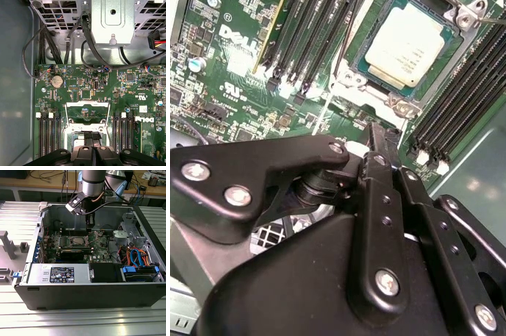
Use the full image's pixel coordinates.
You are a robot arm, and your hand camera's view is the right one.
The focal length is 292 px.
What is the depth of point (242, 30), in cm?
19.2
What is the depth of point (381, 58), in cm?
19.5
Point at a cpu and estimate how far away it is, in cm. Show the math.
Location: (403, 45)
Opposite edges: (388, 75), (426, 14)
Size in the image = √((426 - 388)² + (75 - 14)²) = 72 px
True size ≈ 4.4 cm
Depth = focal length · true size / size in the image = 292 · 4.4 / 72 = 17.8 cm
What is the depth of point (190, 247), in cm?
6.4
